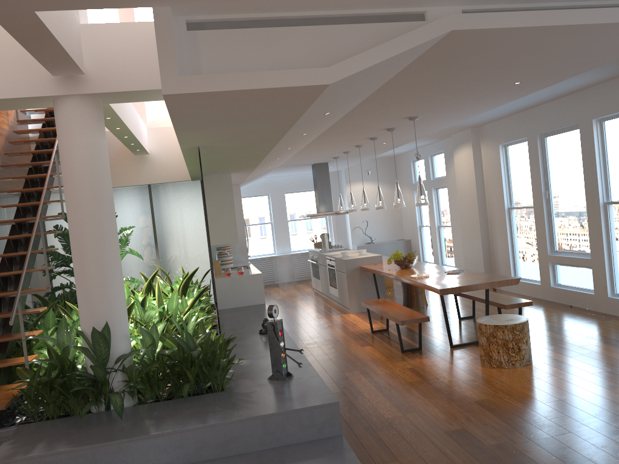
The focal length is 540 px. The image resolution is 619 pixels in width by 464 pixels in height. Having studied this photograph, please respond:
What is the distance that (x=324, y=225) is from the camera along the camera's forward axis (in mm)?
13158

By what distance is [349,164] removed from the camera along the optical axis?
37.3 ft

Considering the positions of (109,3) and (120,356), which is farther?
(120,356)

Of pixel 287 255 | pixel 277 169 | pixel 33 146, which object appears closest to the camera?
pixel 33 146

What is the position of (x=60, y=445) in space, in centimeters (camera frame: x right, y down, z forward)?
(-148, 128, 320)

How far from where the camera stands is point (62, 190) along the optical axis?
25.2 ft

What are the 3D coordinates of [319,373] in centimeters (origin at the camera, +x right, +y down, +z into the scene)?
(10, 140, 530)

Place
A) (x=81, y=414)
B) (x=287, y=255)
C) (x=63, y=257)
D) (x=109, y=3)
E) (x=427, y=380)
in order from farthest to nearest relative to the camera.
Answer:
1. (x=287, y=255)
2. (x=63, y=257)
3. (x=427, y=380)
4. (x=81, y=414)
5. (x=109, y=3)

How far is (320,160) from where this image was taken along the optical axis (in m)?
9.77

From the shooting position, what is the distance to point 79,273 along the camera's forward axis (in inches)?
148

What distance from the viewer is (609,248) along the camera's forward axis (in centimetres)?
639

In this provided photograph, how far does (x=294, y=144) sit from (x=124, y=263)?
351 cm

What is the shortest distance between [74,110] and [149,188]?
14.3 ft

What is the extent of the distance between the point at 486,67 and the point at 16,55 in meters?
3.32

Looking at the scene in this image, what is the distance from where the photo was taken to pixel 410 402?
168 inches

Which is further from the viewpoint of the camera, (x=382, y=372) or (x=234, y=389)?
(x=382, y=372)

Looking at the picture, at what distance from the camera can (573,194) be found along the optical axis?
6926 millimetres

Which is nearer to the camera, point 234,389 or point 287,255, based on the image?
point 234,389

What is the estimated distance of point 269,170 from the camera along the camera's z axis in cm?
981

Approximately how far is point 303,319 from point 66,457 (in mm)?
5172

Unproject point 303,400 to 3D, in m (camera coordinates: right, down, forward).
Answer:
(-0.04, 1.11, 3.53)

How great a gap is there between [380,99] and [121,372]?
3.09m

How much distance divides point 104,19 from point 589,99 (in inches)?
299
